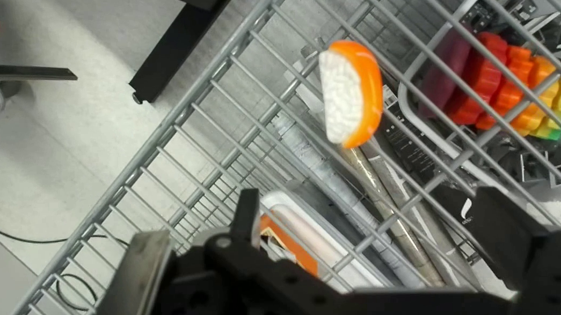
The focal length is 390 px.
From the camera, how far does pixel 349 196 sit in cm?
82.9

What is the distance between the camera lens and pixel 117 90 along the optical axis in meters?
1.033

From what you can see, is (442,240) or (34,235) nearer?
(442,240)

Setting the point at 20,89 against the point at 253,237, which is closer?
the point at 253,237

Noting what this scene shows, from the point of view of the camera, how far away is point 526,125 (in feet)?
1.769

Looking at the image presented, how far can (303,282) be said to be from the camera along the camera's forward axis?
3.58 inches

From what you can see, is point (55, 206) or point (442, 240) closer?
point (442, 240)

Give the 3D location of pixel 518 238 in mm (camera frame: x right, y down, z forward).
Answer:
(79, 27, 127)

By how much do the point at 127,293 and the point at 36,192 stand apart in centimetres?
124.4

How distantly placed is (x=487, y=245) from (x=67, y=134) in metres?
1.148

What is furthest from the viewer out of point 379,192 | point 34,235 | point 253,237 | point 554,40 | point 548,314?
point 34,235

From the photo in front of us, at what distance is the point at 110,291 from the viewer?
0.319 feet

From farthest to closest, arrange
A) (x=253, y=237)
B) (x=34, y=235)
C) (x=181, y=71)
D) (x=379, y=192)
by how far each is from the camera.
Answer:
1. (x=34, y=235)
2. (x=181, y=71)
3. (x=379, y=192)
4. (x=253, y=237)

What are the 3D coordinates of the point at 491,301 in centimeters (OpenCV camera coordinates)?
(5.1, 3.5, 9.2)

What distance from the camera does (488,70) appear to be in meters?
0.521

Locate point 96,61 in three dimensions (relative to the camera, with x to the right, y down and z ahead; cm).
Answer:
(-46.4, -24.4, 102.7)

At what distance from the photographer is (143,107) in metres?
1.029

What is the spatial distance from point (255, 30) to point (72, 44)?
95.5cm

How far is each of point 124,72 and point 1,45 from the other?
13.49 inches

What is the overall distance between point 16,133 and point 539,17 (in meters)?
1.251

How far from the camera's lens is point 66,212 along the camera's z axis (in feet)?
3.759

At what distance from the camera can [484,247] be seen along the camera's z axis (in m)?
0.150

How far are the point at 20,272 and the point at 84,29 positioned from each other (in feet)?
2.419
